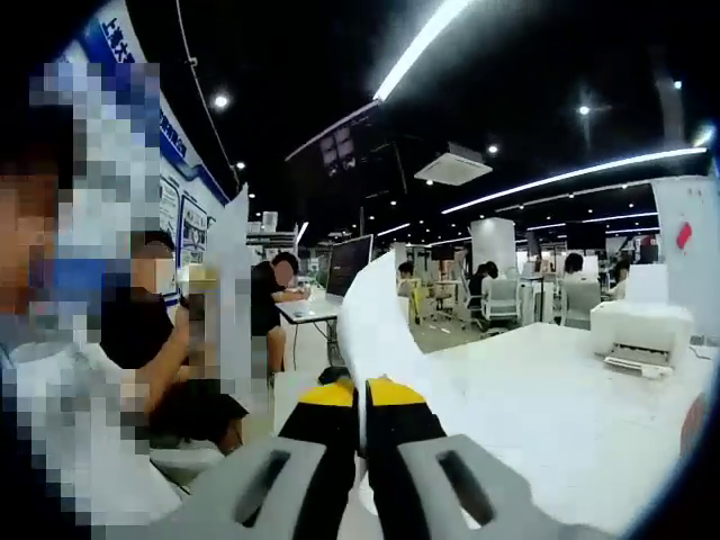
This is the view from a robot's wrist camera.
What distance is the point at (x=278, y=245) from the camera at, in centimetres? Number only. 491.0
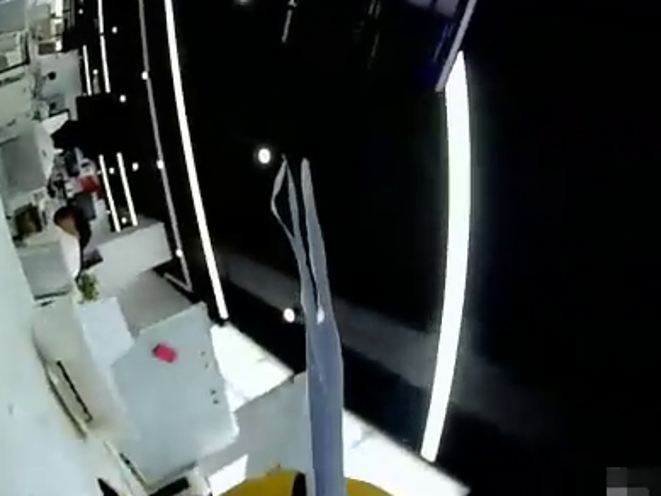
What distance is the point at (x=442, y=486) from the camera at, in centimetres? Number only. 258.6
